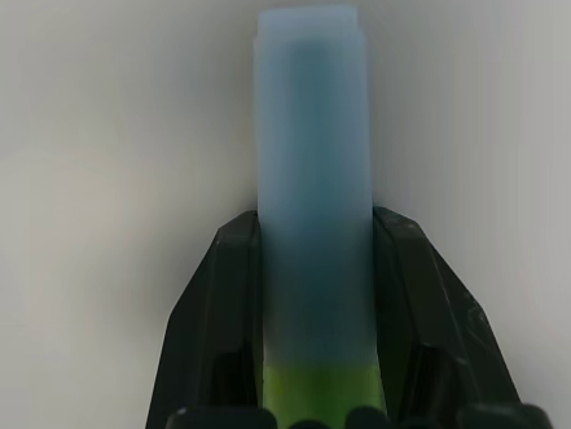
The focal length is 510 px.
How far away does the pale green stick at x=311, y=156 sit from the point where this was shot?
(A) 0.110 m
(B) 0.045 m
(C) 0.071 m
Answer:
A
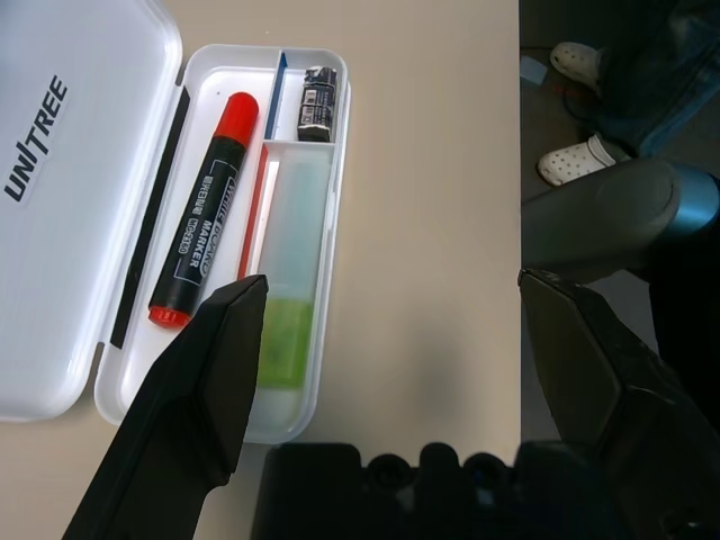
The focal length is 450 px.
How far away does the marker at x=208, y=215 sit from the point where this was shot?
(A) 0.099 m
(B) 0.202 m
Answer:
B
